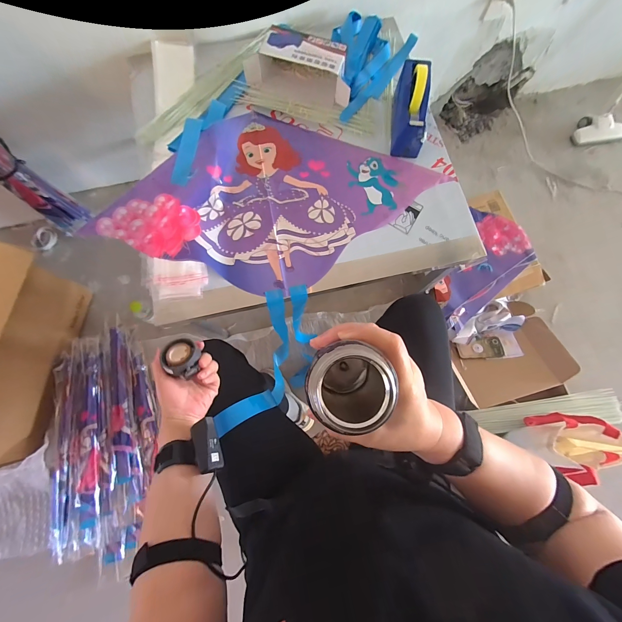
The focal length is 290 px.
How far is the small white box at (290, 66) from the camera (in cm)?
75.3
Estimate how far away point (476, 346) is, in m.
1.040
